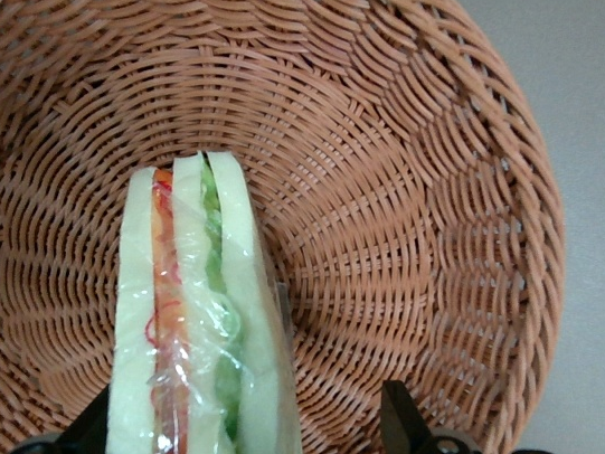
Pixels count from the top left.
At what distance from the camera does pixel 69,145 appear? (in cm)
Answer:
20.2 cm.
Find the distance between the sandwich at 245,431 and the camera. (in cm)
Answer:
11.4 cm.
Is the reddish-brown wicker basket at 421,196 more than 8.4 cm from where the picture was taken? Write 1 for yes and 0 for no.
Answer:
1
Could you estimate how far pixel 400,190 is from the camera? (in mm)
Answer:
198 mm.
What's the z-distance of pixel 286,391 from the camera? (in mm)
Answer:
133 mm.
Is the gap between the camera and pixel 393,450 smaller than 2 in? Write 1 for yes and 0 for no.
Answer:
0
